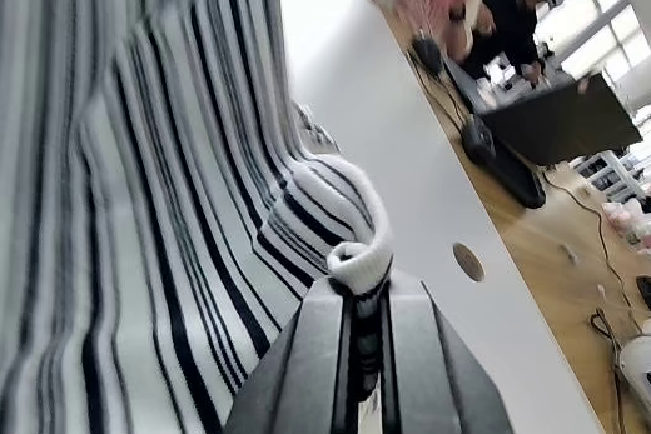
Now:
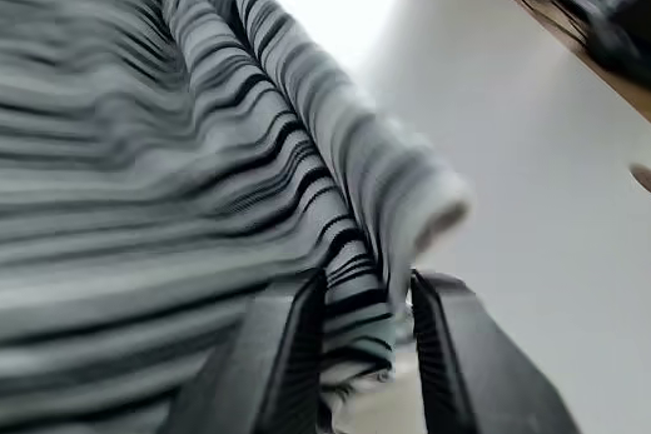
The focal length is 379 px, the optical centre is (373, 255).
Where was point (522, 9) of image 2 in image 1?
[421, 92]
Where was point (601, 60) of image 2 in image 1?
[469, 152]
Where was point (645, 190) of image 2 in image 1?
[459, 266]
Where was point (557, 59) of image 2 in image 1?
[438, 143]
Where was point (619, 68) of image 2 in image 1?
[482, 163]
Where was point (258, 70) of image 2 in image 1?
moved
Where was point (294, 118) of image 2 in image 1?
moved
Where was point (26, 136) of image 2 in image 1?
out of view
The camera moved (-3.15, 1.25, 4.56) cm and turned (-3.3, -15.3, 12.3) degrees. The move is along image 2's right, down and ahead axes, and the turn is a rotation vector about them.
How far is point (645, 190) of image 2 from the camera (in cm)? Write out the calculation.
Same point in image 1: (459, 266)
Lens distortion: small
Corrected for the turn = (459, 266) rotated by (3.3, 15.3, -12.3) degrees = (573, 212)
Parallax in x = 573 − 645 = -72 px
Pixels from centre = 573 − 373 = 200 px
Depth = (focal length × move right − pixels from centre × move ahead) ÷ parallax = (379 × (-3.15) − 200 × 4.56) ÷ (-72) = (-1193.85 − 912) ÷ (-72) = -2105.85 ÷ (-72) = 29.2 cm
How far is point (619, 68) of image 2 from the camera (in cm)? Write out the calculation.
Same point in image 1: (482, 163)
Lens distortion: small
Corrected for the turn = (482, 163) rotated by (3.3, 15.3, -12.3) degrees = (577, 91)
Parallax in x = 577 − 619 = -42 px
Pixels from centre = 577 − 373 = 204 px
Depth = (focal length × move right − pixels from centre × move ahead) ÷ parallax = (379 × (-3.15) − 204 × 4.56) ÷ (-42) = (-1193.85 − 930.24) ÷ (-42) = -2124.09 ÷ (-42) = 50.6 cm
